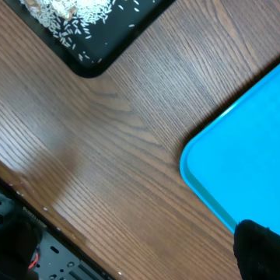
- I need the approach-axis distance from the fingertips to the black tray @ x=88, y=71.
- 0.253 metres
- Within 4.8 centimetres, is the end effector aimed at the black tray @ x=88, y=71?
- Yes
